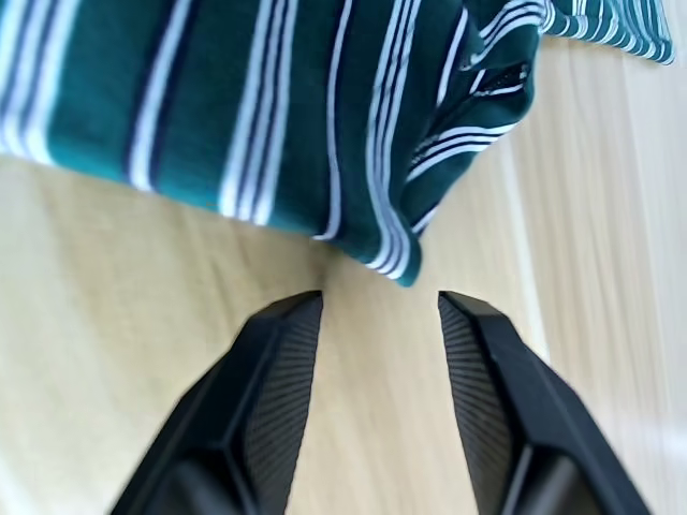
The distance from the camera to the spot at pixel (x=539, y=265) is 7 in.
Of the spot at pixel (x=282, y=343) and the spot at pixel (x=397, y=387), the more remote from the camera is the spot at pixel (x=397, y=387).
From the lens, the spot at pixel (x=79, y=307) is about 3 in away.
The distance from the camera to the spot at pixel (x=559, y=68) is 7 in.
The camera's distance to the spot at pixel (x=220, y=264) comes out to 4 in.
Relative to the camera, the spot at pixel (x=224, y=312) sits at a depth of 4 in.
